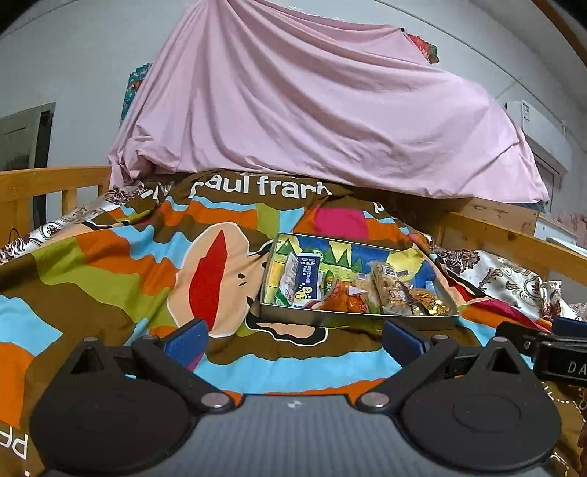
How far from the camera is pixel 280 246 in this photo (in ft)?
1.96

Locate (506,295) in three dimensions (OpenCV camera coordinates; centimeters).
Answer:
(42.7, 8.4, 42.1)

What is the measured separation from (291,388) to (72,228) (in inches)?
17.68

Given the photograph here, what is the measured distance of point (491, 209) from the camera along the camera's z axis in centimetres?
63.6

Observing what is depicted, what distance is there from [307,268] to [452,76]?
2.807 ft

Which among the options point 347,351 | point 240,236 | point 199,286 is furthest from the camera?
point 240,236

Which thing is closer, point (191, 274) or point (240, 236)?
point (191, 274)

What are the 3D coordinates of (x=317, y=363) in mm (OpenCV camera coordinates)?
(27, 132, 312)

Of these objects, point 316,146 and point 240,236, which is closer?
point 240,236

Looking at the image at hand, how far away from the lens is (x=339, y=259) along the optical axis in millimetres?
598

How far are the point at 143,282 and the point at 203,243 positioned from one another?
183 millimetres

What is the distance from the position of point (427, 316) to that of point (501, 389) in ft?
1.29

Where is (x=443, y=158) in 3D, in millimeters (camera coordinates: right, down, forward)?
(469, -303, 730)

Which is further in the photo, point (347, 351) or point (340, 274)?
point (340, 274)

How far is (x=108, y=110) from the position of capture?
34.56 inches

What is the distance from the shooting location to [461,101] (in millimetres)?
676

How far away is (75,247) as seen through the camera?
272mm

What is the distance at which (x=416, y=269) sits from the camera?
1.912ft

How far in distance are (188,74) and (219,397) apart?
3.591 ft

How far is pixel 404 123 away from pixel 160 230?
742mm

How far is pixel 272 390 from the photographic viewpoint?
0.821ft

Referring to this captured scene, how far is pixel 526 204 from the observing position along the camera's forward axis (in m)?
0.66

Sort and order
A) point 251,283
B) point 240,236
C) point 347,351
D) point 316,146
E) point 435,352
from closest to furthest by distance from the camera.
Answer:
point 435,352 < point 347,351 < point 251,283 < point 240,236 < point 316,146
